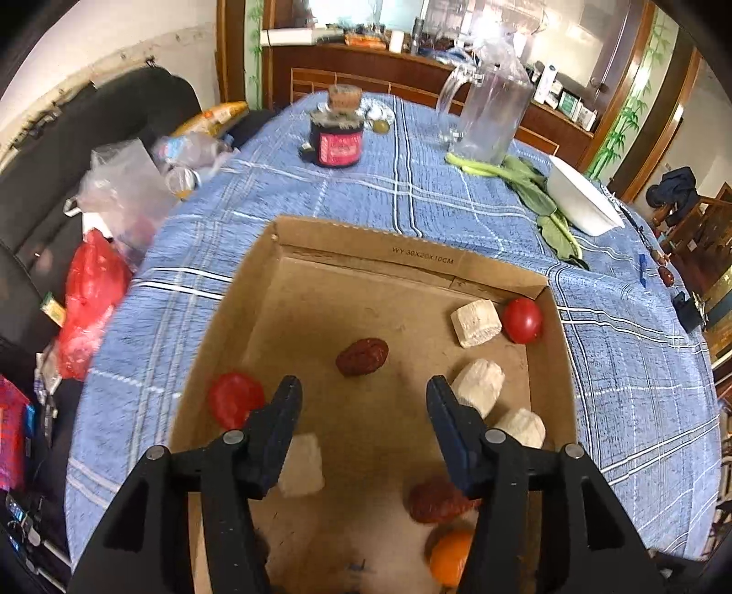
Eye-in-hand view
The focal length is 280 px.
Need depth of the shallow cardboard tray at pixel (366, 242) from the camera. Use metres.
Roughly 0.179 m.
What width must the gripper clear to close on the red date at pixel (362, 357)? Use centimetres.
roughly 2.0 cm
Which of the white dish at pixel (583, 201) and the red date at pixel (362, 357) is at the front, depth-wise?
The closer one is the red date.
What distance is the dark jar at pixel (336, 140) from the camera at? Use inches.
The camera is 9.7 in from the dark jar at pixel (336, 140).
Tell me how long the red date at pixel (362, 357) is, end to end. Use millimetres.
I'd guess 31 mm.
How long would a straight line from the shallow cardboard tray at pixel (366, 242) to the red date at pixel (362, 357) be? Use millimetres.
About 74 mm.
